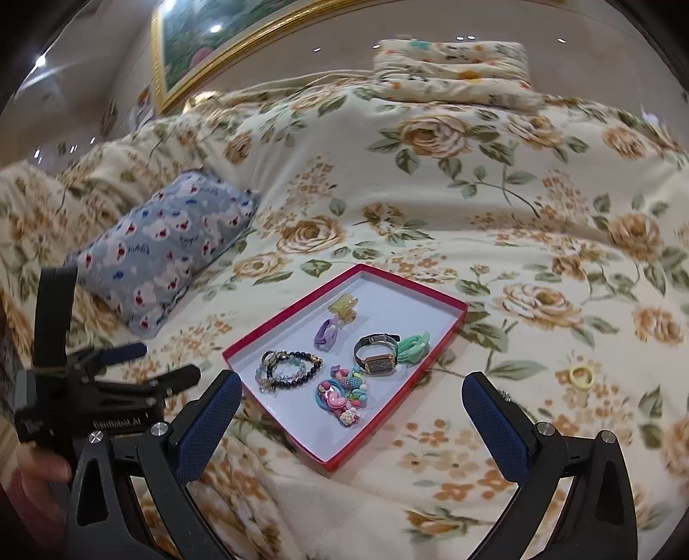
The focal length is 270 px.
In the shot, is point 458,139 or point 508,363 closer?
point 508,363

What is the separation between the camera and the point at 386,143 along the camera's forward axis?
0.563 metres

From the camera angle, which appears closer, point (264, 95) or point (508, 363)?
point (508, 363)

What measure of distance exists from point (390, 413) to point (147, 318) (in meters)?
0.569

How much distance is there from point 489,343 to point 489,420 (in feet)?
0.921

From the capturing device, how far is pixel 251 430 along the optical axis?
272 millimetres

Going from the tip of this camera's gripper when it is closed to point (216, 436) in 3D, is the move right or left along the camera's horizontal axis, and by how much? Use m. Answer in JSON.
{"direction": "left", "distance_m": 0.051}

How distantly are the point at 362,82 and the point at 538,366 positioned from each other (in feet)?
2.612

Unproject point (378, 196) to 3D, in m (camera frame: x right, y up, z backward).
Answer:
(0.070, 0.240, -0.610)

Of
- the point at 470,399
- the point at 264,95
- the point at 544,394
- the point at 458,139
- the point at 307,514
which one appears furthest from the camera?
the point at 264,95

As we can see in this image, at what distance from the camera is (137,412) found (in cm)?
10.9

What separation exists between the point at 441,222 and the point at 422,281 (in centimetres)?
20.5

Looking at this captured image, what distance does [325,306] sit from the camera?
0.437m

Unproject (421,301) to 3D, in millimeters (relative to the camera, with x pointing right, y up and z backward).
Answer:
(115, -9, -417)

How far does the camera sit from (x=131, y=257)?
46.3 centimetres

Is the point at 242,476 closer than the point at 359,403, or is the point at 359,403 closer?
the point at 242,476

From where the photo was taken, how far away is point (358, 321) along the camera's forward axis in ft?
1.315

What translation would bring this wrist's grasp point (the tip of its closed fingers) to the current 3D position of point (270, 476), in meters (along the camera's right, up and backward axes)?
(-0.073, -0.127, -0.062)

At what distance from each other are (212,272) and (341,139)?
497mm

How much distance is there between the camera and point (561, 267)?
40.9 cm

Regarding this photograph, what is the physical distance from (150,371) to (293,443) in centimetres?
34.1

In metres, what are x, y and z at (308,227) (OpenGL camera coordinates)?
(-0.109, 0.179, -0.677)

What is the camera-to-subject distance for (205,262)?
2.244 ft

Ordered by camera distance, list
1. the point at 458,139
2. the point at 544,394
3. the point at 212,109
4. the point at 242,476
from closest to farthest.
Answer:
the point at 242,476 → the point at 544,394 → the point at 458,139 → the point at 212,109

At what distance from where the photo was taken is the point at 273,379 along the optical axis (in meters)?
0.311

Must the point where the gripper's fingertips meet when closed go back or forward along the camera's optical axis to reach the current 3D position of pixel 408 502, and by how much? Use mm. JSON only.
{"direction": "forward", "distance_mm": 46}

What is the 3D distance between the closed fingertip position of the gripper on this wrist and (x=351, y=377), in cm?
18.1
